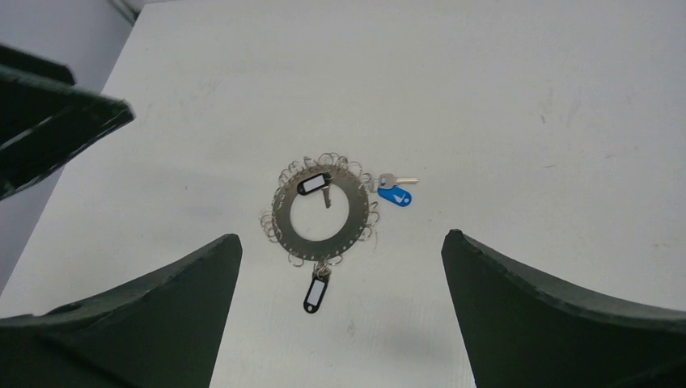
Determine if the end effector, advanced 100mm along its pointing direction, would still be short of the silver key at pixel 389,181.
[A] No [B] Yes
B
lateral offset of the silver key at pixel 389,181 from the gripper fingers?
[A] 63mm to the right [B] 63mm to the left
A
